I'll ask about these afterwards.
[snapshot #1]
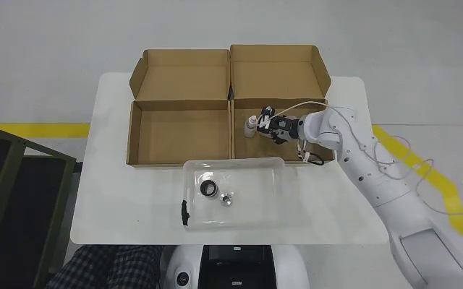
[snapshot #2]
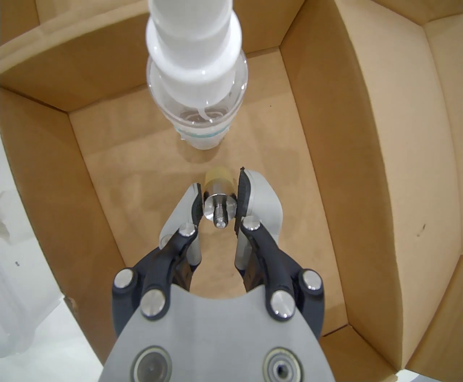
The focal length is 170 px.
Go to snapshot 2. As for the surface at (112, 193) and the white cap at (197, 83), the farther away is the surface at (112, 193).
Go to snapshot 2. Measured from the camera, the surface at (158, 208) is 6 inches away.
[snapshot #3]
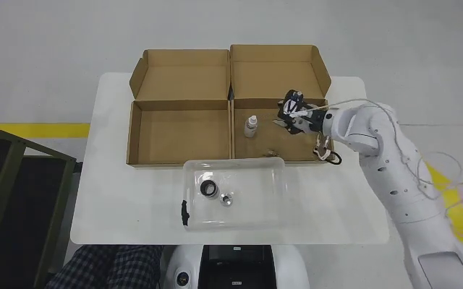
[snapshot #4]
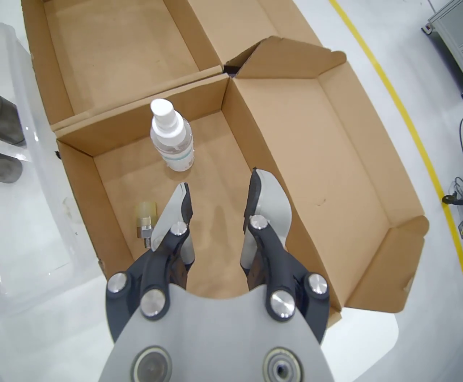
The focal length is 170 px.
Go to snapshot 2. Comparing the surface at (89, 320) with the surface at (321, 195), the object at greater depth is the surface at (321, 195).
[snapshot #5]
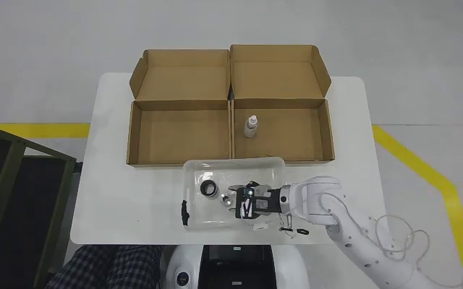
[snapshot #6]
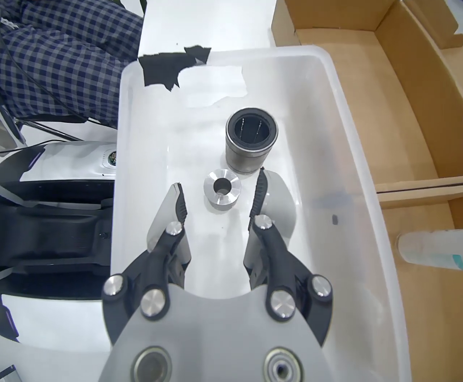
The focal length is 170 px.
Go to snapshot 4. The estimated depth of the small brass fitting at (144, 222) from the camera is 9 inches.
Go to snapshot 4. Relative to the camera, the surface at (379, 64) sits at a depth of 46 inches.
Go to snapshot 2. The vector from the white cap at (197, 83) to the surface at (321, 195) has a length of 6 inches.
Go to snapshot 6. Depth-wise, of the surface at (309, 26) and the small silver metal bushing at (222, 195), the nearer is the small silver metal bushing at (222, 195).
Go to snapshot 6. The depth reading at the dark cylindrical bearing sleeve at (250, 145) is 6 inches.
